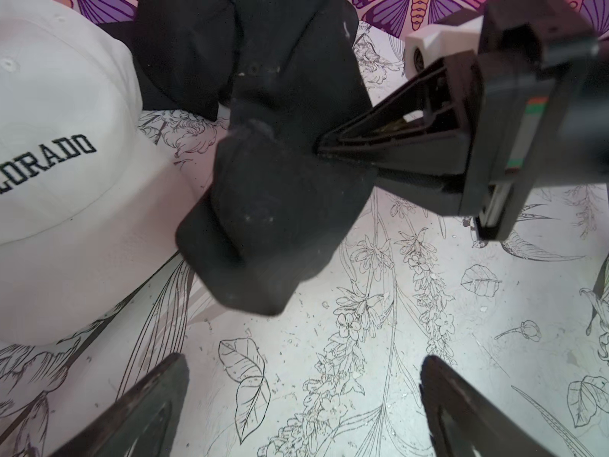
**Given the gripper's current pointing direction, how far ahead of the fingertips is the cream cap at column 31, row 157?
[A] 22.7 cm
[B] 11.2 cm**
B

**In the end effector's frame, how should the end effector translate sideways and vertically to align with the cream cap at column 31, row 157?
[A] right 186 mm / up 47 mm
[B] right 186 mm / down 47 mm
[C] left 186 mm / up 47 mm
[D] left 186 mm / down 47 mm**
C

